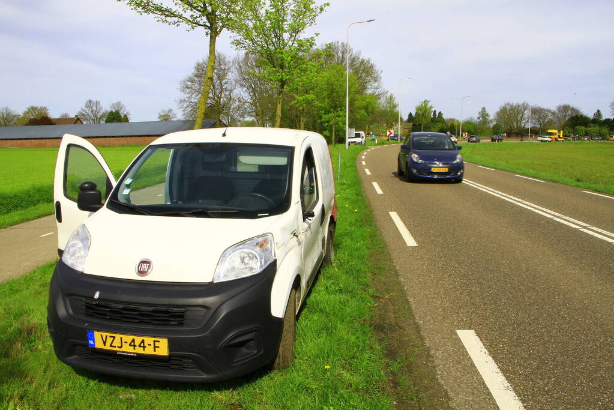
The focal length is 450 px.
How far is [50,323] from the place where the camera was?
288cm

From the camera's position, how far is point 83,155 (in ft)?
14.8

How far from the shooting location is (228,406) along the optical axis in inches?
110

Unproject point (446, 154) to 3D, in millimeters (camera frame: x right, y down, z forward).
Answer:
(4523, -1638, 14688)

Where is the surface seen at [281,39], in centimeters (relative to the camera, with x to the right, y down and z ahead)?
(-151, -963, 2639)

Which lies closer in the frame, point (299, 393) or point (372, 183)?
point (299, 393)

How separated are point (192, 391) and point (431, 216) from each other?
690 cm

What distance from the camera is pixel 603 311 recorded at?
424 cm

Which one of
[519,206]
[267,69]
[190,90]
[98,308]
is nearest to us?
[98,308]

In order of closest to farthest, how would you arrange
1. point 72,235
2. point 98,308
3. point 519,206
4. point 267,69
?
point 98,308
point 72,235
point 519,206
point 267,69

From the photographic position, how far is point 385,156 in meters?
30.4

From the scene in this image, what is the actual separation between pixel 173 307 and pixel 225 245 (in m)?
0.51

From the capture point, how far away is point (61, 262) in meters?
3.09

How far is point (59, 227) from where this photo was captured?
4.44 m

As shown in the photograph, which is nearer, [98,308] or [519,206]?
[98,308]

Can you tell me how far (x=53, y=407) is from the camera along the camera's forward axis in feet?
8.96

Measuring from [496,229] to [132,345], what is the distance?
6.64 metres

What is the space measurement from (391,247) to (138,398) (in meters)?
4.44

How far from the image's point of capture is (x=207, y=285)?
275 cm

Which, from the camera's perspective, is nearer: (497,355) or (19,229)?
(497,355)

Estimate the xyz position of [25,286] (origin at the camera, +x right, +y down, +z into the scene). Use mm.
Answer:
(-3190, 918, 5125)

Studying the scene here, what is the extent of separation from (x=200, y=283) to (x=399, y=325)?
197cm

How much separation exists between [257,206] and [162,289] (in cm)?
106
